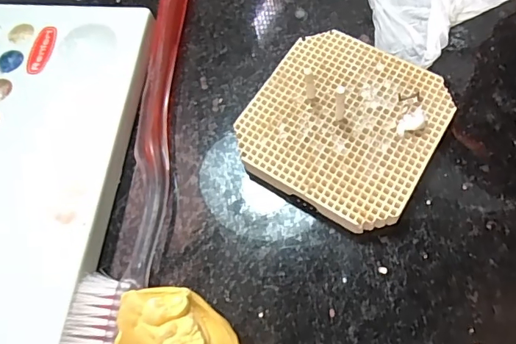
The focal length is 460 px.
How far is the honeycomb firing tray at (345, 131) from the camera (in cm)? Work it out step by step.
Edges: (258, 90), (421, 177)
Physical size ~ 6.8 cm
Apparent size = sqrt((421 - 258)**2 + (177 - 90)**2) = 185 px
Depth = focal length * physical size / apparent size = 460 * 6.8 / 185 = 16.9 cm
